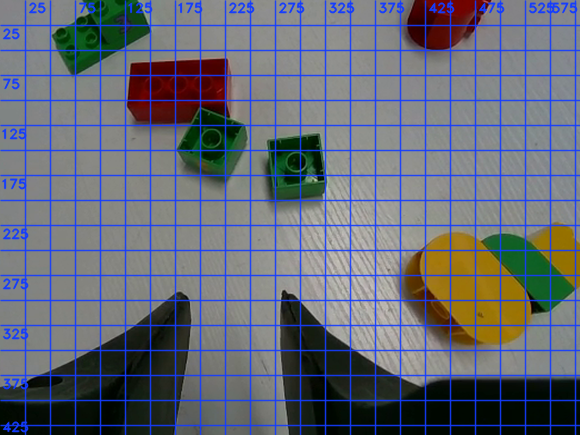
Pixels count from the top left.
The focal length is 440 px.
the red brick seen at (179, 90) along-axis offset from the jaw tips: 7.1 inches.
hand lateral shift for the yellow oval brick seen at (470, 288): 4.7 inches right.
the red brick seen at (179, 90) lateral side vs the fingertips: Left.
